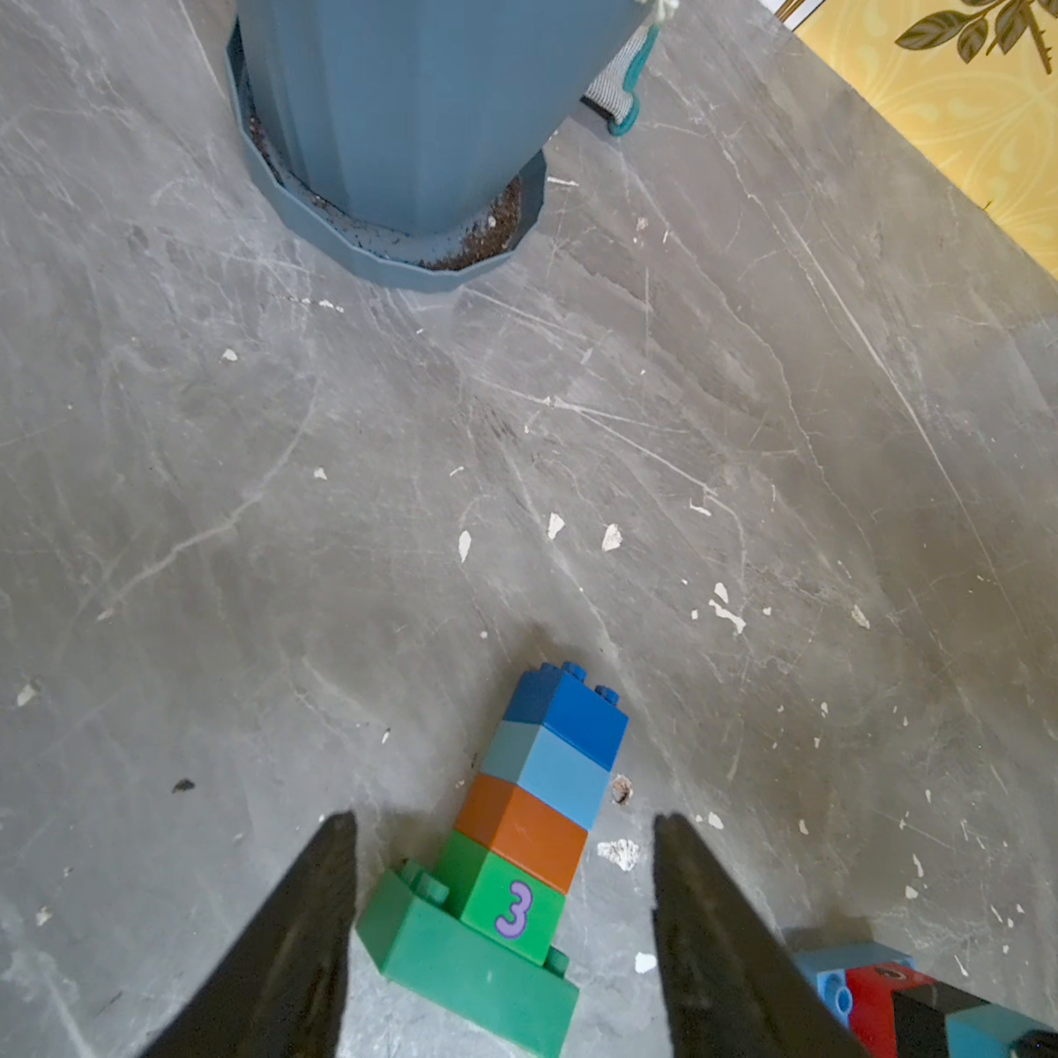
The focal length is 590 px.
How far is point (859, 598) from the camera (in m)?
0.327
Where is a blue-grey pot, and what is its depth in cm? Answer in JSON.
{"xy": [406, 97], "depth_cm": 17.1}
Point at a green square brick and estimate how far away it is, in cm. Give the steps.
Position in the image: (506, 905)
Endpoints: (437, 864), (555, 932)
Apparent size = sqrt((555 - 437)**2 + (932 - 864)**2) = 136 px
Actual size ~ 4.1 cm
Depth = focal length * actual size / apparent size = 590 * 4.1 / 136 = 17.8 cm
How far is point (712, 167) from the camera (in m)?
0.358
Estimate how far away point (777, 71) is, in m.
0.419
